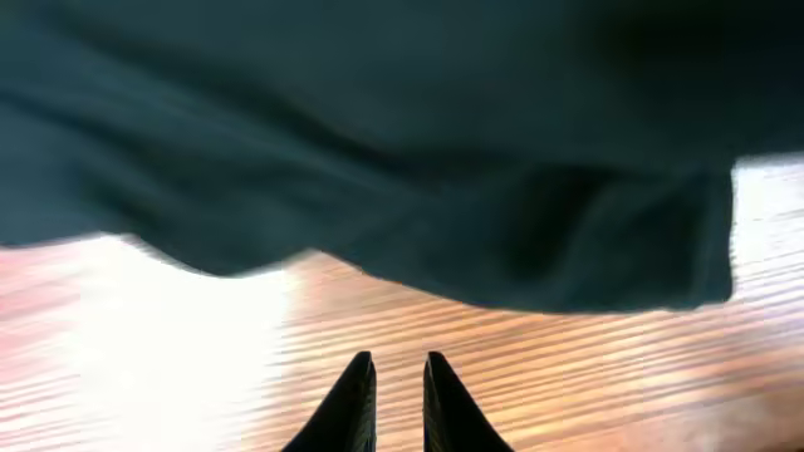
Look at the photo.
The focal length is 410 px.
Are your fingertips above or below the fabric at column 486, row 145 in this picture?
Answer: below
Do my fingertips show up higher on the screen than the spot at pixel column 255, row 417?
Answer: yes
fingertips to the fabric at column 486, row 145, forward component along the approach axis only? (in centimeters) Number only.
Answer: 9.2
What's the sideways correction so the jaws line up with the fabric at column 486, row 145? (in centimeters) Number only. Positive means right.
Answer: +3.5
